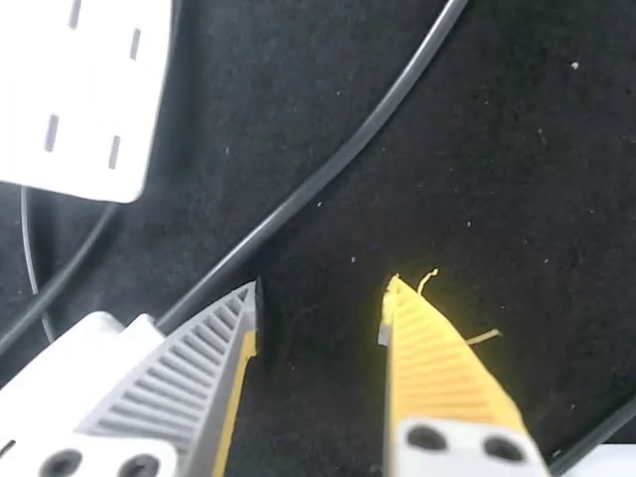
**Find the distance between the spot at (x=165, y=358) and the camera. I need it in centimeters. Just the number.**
9.3

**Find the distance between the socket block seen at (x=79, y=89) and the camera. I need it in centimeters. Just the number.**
8.4

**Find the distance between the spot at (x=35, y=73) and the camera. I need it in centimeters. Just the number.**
7.9

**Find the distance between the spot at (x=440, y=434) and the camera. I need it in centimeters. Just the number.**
7.4

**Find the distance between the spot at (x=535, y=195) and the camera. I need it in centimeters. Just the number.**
12.8

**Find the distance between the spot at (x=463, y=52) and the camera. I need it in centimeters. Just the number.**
12.0

